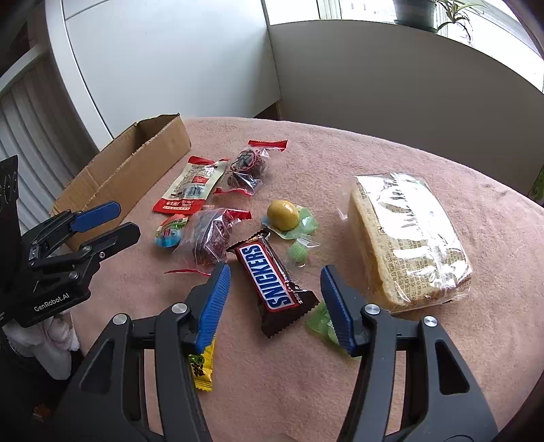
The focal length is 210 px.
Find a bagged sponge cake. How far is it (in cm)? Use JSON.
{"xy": [408, 238], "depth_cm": 11.6}
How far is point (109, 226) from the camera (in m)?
0.22
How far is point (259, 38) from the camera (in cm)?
52.9
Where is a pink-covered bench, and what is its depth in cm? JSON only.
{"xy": [317, 385], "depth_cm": 9.9}
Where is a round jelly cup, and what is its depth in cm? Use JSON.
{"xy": [172, 231], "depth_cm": 18.2}
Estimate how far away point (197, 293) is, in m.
0.08
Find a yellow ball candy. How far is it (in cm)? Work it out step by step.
Position in the image: (282, 215)
Opposite edges: (267, 216), (300, 216)
Apparent size = 300 − 267 = 33 px
Actual size ≈ 2.9 cm
Distance = focal length × actual size / apparent size = 210 × 2.9 / 33 = 18.5 cm
